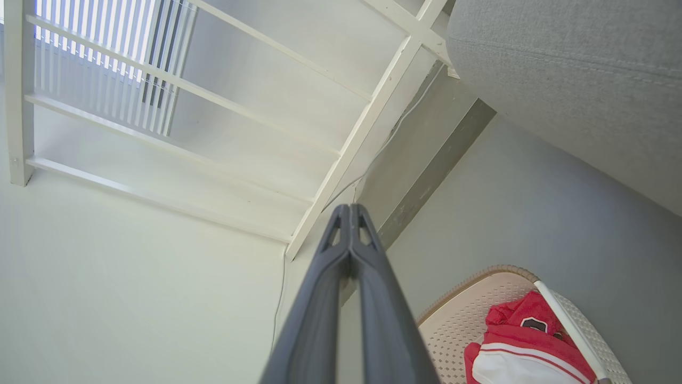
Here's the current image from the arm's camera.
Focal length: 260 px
In camera coordinates, the small dark badge at <535, 323> has a depth of 0.371 meters.
In camera coordinates, the pale wall at <133, 298> has a depth of 0.777 meters.
In camera coordinates, pixel <180, 260> has a depth of 0.852 meters.
In camera coordinates, pixel <465, 68> has a depth of 0.351 meters.
In camera coordinates, pixel <347, 86> has a depth of 0.683 meters.
In camera coordinates, pixel <581, 208> has a depth of 0.412 meters.
